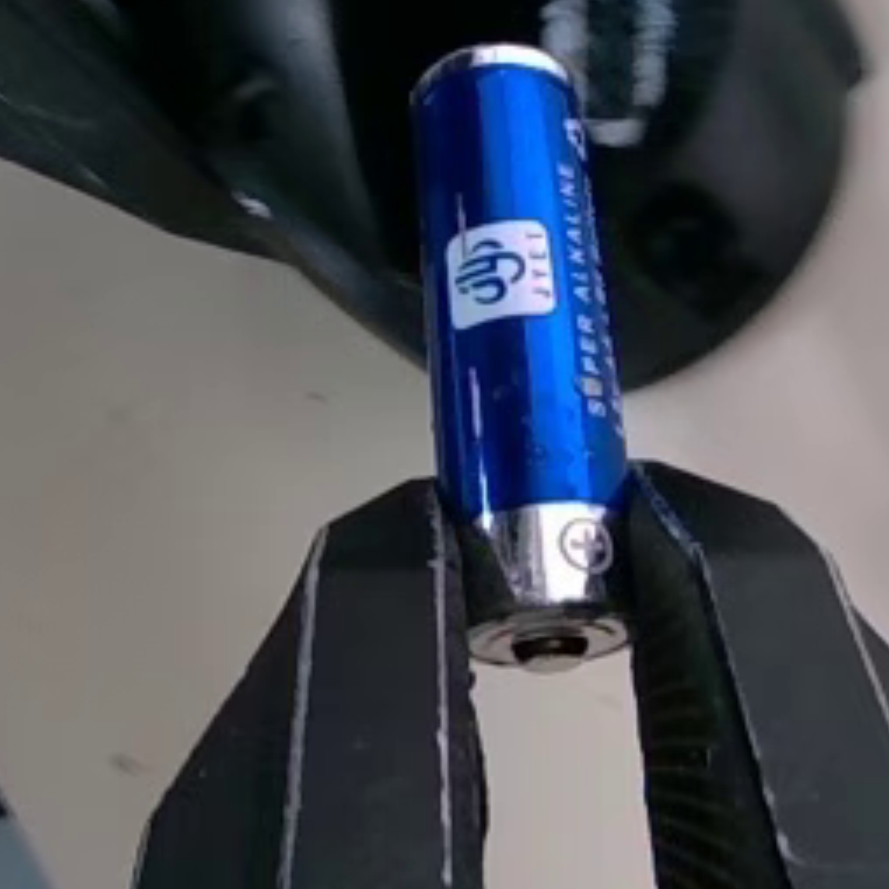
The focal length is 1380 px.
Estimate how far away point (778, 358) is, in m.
0.135
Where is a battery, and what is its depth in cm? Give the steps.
Position in the image: (523, 337)
Edge pixels: (493, 48), (551, 661)
Apparent size = √((551 − 493)² + (661 − 48)²) = 616 px
True size ≈ 4.8 cm
Depth = focal length × true size ÷ apparent size = 1380 × 4.8 ÷ 616 = 10.8 cm
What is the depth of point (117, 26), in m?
0.141
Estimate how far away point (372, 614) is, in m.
0.079
